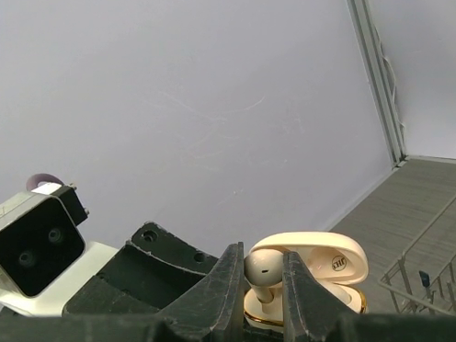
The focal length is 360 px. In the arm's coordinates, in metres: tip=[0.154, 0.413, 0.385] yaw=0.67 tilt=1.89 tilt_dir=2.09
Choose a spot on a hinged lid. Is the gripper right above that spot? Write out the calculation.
Hinged lid: at (336, 259)
Where the gripper would land: (264, 260)
Offset right in the image ≈ 0.027 m
Offset up in the image ≈ 0.002 m
Image right, in the arm's axes = (cos(yaw), sin(yaw)) = (cos(0.67), sin(0.67)) = (0.784, 0.621)
Image up, in the arm's axes = (-sin(yaw), cos(yaw)) = (-0.621, 0.784)
Move = offset right × image right + offset up × image up = 0.027 × (0.784, 0.621) + 0.002 × (-0.621, 0.784) = (0.020, 0.018) m
New position = tip + move = (0.154, 0.413) + (0.020, 0.018) = (0.174, 0.431) m
Distance to move = √(0.020² + 0.018²) = 0.027 m
Lined up (within 0.02 m)? 0.027 ≥ 0.02, so no
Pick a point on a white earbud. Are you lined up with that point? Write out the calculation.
White earbud: at (264, 264)
Where the gripper would land: (264, 260)
Offset right in the image ≈ 0.001 m
Offset up in the image ≈ -0.006 m
Image right, in the arm's axes = (cos(yaw), sin(yaw)) = (cos(0.67), sin(0.67)) = (0.784, 0.621)
Image up, in the arm's axes = (-sin(yaw), cos(yaw)) = (-0.621, 0.784)
Move = offset right × image right + offset up × image up = 0.001 × (0.784, 0.621) + (-0.006) × (-0.621, 0.784) = (0.005, -0.004) m
New position = tip + move = (0.154, 0.413) + (0.005, -0.004) = (0.159, 0.409) m
Distance to move = √(0.005² + (-0.004)²) = 0.006 m
Lined up (within 0.02 m)? 0.006 < 0.02, so yes
